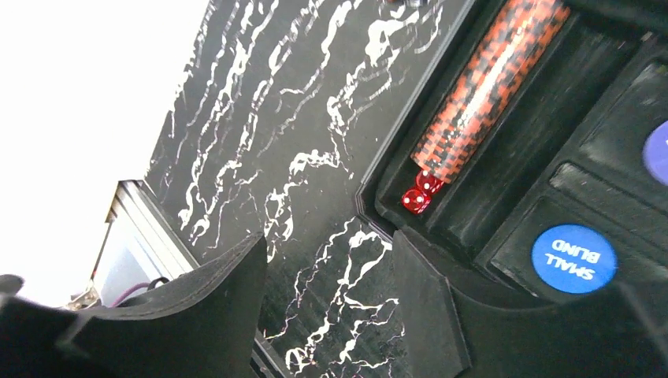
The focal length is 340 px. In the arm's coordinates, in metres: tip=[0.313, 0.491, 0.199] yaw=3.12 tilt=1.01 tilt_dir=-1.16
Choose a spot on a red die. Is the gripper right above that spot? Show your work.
Red die: pixel (416, 200)
Going straight down, the gripper lands at: (427, 214)
Error right in the picture ≈ -0.008 m
Error up in the picture ≈ 0.011 m
Picture right, in the arm's axes = (cos(yaw), sin(yaw)) = (cos(3.12), sin(3.12)) = (-1.000, 0.022)
Picture up, in the arm's axes = (-sin(yaw), cos(yaw)) = (-0.022, -1.000)
Move = error right · picture right + error up · picture up = -0.008 · (-1.000, 0.022) + 0.011 · (-0.022, -1.000) = (0.008, -0.011) m
Goal = tip + move = (0.313, 0.491) + (0.008, -0.011) = (0.321, 0.480) m
Length of the move = √(0.008² + (-0.011)²) = 0.014 m
Lined up (within 0.02 m)? 0.014 < 0.02, so yes
